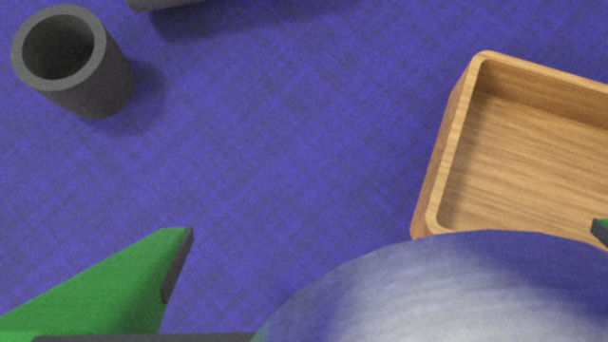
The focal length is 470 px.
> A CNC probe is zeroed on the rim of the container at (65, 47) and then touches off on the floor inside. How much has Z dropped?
1 in
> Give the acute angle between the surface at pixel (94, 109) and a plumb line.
5°
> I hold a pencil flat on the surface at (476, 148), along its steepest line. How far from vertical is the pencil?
90°
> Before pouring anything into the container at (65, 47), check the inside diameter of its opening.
1 in
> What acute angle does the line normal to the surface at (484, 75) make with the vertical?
90°
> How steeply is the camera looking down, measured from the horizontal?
75°
